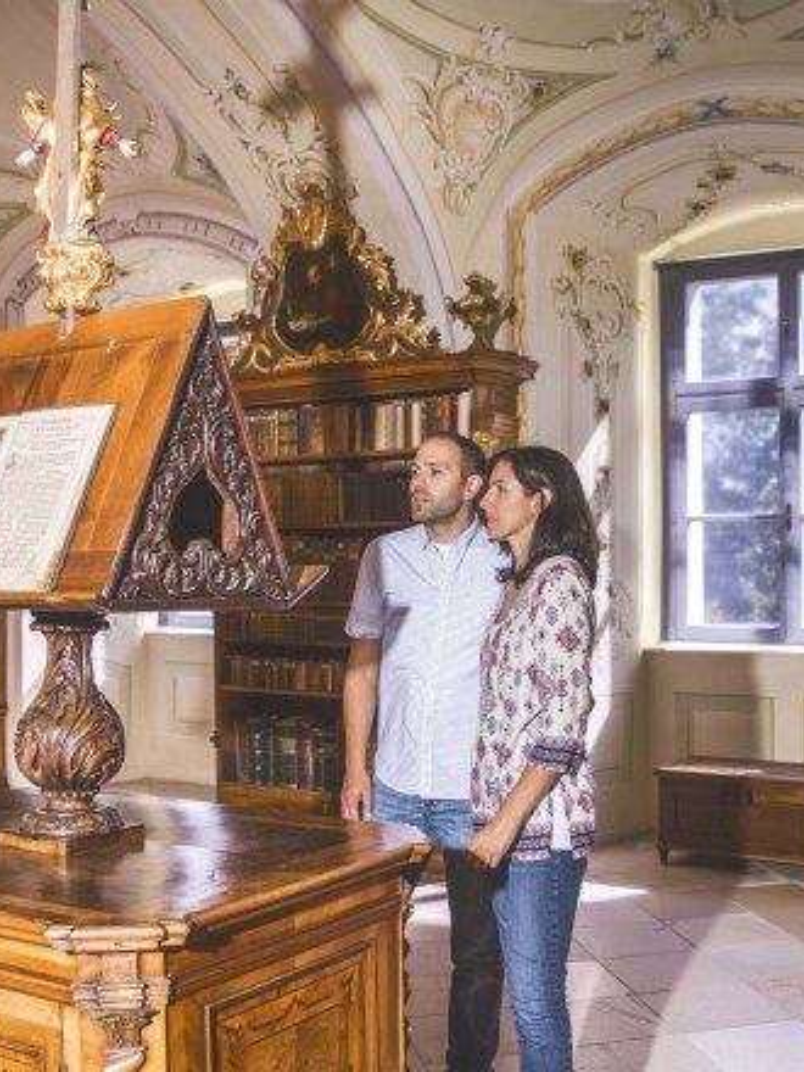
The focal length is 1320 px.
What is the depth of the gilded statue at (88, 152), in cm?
203.7
